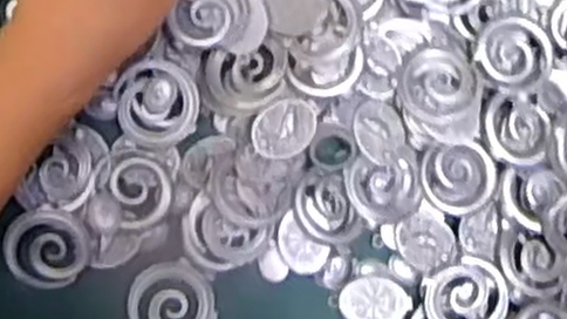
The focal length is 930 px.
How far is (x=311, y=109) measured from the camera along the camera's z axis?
17.13 inches

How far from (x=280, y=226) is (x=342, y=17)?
0.101 metres

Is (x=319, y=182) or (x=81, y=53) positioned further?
(x=319, y=182)

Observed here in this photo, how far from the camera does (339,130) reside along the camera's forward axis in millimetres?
439

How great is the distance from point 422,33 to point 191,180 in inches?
5.29

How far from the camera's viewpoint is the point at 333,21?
1.424 ft

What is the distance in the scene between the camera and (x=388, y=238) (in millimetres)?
450

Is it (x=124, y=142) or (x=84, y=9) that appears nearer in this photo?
(x=84, y=9)

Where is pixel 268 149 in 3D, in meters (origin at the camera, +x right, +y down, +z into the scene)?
(-0.007, -0.005, 0.434)

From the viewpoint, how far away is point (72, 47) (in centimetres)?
38.5

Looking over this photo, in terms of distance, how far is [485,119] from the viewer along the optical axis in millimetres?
450

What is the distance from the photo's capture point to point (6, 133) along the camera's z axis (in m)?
0.382

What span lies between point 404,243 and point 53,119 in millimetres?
175

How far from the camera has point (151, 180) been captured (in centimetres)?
43.5

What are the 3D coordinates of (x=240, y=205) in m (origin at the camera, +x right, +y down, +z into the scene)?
(-0.020, 0.022, 0.436)

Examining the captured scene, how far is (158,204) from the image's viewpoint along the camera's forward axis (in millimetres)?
431

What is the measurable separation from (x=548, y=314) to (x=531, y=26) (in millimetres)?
142

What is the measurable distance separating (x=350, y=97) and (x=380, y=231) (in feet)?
0.216

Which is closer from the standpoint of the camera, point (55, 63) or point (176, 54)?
point (55, 63)

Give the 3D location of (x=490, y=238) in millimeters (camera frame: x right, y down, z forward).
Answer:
(101, 39, 455)

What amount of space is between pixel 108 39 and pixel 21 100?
4.4 cm
